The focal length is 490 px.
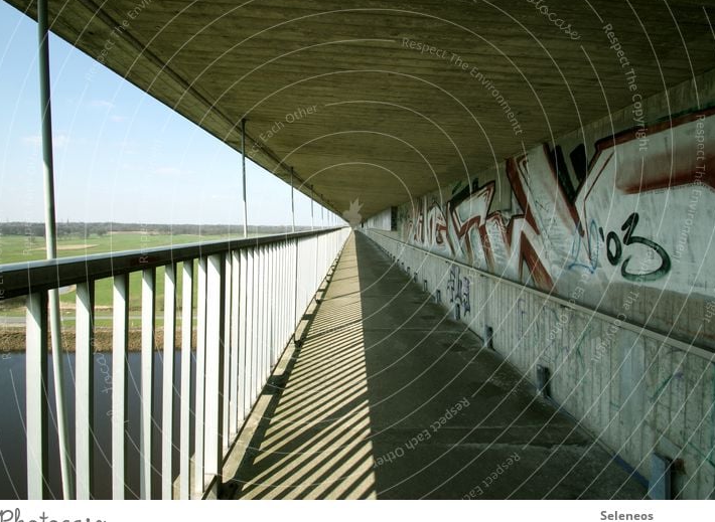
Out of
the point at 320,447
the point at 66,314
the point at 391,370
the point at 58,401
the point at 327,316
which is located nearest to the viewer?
the point at 58,401

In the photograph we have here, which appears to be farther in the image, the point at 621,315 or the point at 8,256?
the point at 621,315

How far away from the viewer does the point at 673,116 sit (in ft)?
11.8

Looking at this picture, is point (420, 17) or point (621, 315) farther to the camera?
point (621, 315)

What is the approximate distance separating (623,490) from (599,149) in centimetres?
297

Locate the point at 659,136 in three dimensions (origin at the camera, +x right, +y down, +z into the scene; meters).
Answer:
(2.31, -0.96, 3.78)

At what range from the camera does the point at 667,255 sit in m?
3.75

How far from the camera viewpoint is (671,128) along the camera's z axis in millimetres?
3635

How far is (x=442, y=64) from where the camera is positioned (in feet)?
10.8

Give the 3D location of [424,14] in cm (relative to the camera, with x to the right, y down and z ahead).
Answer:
(35, -129, 256)

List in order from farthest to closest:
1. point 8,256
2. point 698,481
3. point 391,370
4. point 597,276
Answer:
1. point 391,370
2. point 597,276
3. point 698,481
4. point 8,256

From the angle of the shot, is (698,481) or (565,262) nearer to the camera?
(698,481)

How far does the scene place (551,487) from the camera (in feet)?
10.9

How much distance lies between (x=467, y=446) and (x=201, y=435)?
2080 mm

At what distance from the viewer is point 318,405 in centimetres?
464

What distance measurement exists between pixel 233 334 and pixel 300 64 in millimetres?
1960

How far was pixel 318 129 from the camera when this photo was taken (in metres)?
5.83

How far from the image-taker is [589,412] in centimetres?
442

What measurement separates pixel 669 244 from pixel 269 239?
11.0 ft

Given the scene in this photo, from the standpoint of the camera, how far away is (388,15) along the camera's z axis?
258cm

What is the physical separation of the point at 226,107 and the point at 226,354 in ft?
8.57

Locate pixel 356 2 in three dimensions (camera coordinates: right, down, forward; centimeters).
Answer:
(0, -130, 245)

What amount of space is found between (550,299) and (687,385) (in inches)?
81.8
